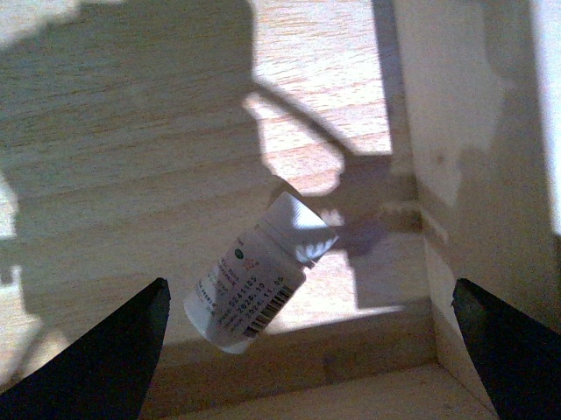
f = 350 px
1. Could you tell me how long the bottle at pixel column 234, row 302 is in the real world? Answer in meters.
0.051 meters.
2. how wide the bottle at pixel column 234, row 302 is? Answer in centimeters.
2.4 centimeters.
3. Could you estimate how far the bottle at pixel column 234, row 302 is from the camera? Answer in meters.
0.106 meters.
